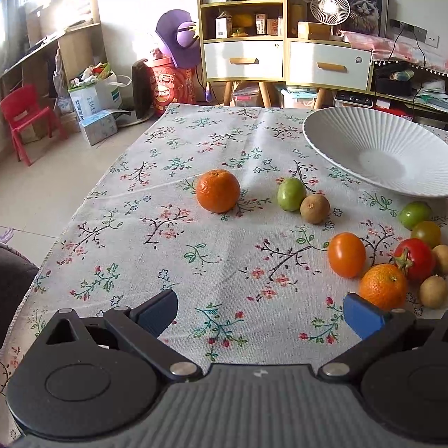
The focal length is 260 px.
Which direction, left or right from the camera's perspective, does the green fruit at <291, 193> travel if someone pushes it directly away from the tangerine at <218, 191>?
Right
Which of the red tomato at <419, 259> or the green fruit at <291, 193> would come nearer the other if slid rightward in the camera's view?
The green fruit
If the white ribbed plate at <338, 135> swapped spots with whatever lies at the centre of the frame, would the centre item head right or left?
Right
If this photo were cut into a left photo and a right photo, which one, left or right, would the white ribbed plate at <338, 135> mostly fit into?
Right
